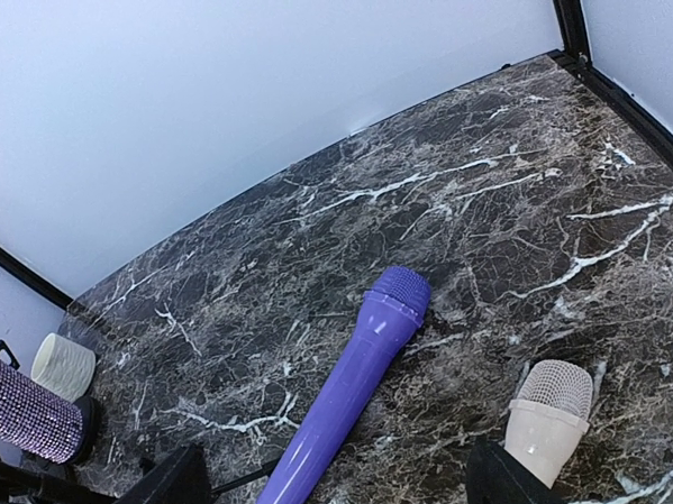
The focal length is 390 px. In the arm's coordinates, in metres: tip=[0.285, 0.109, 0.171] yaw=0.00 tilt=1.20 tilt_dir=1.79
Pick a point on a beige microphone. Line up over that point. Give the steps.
Beige microphone: pixel (547, 423)
Where the gripper would land: (464, 499)
Offset right in the image ≈ 0.059 m
Offset up in the image ≈ 0.028 m
Image right, in the arm's axes = (cos(yaw), sin(yaw)) = (cos(0.00), sin(0.00)) = (1.000, 0.000)
Image up, in the arm's axes = (-sin(yaw), cos(yaw)) = (0.000, 1.000)
Move = offset right × image right + offset up × image up = 0.059 × (1.000, 0.000) + 0.028 × (0.000, 1.000) = (0.059, 0.028) m
New position = tip + move = (0.285, 0.109) + (0.059, 0.028) = (0.344, 0.137) m
Length of the move = √(0.059² + 0.028²) = 0.065 m
Lined up to begin with (within 0.02 m)? 0.065 ≥ 0.02, so no
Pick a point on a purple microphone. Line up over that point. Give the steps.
Purple microphone: pixel (393, 309)
Where the gripper would land: (464, 499)
Offset right in the image ≈ -0.022 m
Offset up in the image ≈ 0.130 m
Image right, in the arm's axes = (cos(yaw), sin(yaw)) = (cos(0.00), sin(0.00)) = (1.000, 0.000)
Image up, in the arm's axes = (-sin(yaw), cos(yaw)) = (0.000, 1.000)
Move = offset right × image right + offset up × image up = -0.022 × (1.000, 0.000) + 0.130 × (0.000, 1.000) = (-0.022, 0.130) m
New position = tip + move = (0.285, 0.109) + (-0.022, 0.130) = (0.263, 0.239) m
Length of the move = √((-0.022)² + 0.130²) = 0.132 m
Lined up to begin with (within 0.02 m)? 0.132 ≥ 0.02, so no
